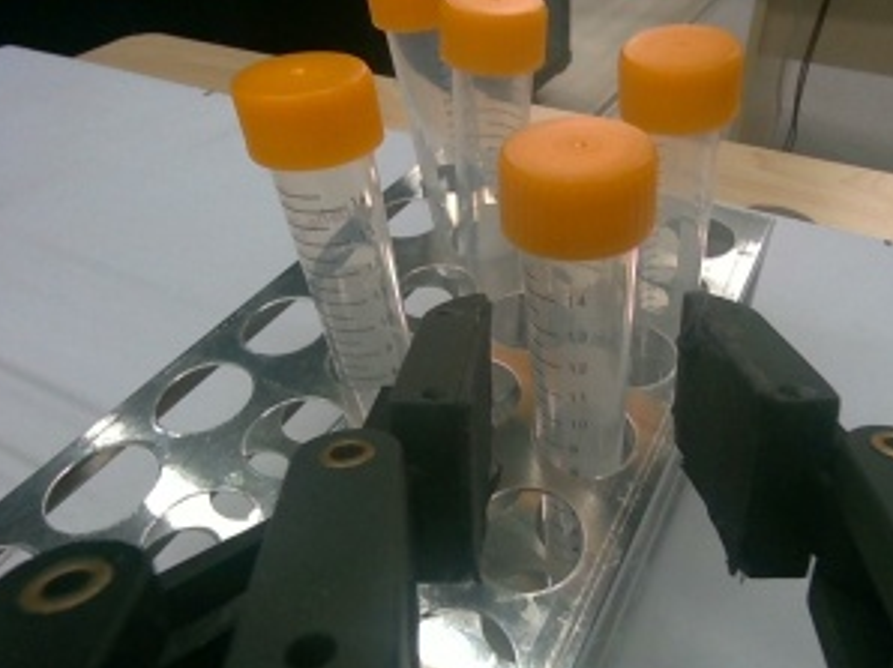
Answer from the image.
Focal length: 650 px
Tell me the distance from the camera to the orange cap located at (307, 106). 9 cm
how far apart the orange-capped tube located at (579, 160) and the orange cap located at (307, 106) 4 cm
What depth does the camera see the orange-capped tube located at (579, 160) at? 7 cm
In the real world, how wide is the orange cap located at (307, 106)? 2 cm
